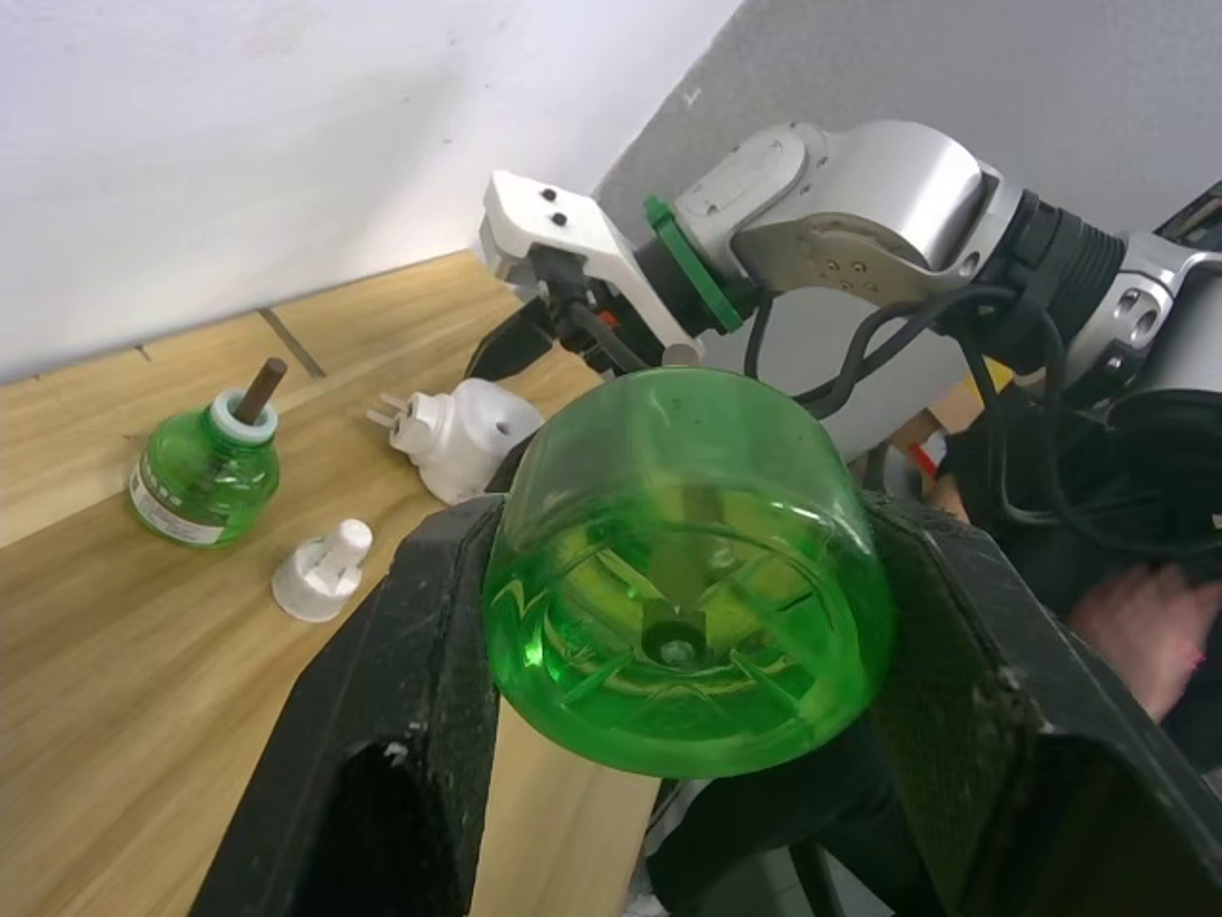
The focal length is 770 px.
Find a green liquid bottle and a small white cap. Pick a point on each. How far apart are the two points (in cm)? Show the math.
Green liquid bottle: at (205, 478), depth ≈ 26.2 cm
Small white cap: at (316, 581), depth ≈ 27.9 cm
Offset across the image ≈ 5.0 cm
Depth offset = 27.9 - 26.2 = 1.7 cm
Total distance = √(offset across the image² + depth offset²) = √(5.0² + 1.7²) = 5.3 cm
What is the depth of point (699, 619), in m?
0.079
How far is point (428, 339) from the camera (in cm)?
46.2
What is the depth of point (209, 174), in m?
0.271
